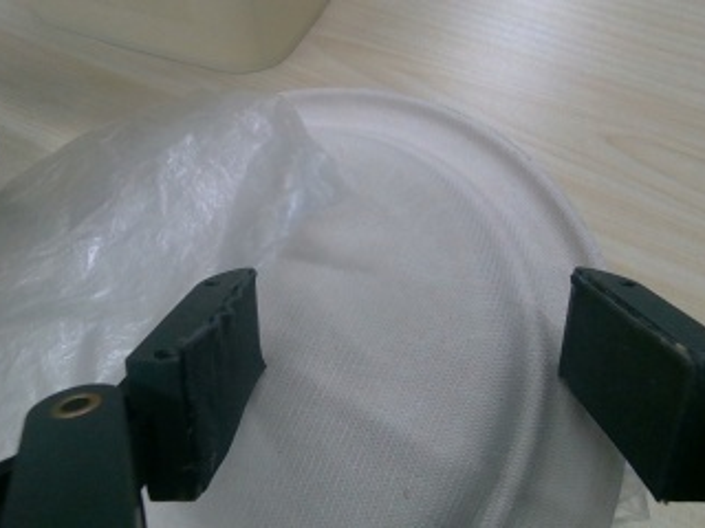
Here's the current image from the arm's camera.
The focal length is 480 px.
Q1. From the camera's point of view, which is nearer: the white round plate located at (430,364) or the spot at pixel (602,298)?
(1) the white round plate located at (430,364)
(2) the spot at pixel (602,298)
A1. (2) the spot at pixel (602,298)

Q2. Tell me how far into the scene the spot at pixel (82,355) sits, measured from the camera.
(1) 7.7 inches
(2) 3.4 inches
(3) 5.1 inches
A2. (3) 5.1 inches

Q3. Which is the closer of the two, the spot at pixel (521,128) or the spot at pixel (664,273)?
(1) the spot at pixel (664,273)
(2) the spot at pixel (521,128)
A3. (1) the spot at pixel (664,273)

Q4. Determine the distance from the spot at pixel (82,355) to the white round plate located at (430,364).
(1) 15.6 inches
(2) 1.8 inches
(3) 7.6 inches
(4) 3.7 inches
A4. (4) 3.7 inches

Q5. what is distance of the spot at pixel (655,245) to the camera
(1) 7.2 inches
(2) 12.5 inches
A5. (1) 7.2 inches

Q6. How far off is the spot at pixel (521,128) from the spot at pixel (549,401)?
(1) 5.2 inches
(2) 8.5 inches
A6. (1) 5.2 inches

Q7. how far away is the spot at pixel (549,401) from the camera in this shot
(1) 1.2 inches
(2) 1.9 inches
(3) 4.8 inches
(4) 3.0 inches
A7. (3) 4.8 inches

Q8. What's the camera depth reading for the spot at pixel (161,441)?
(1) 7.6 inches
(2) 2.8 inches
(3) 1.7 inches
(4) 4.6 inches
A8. (2) 2.8 inches

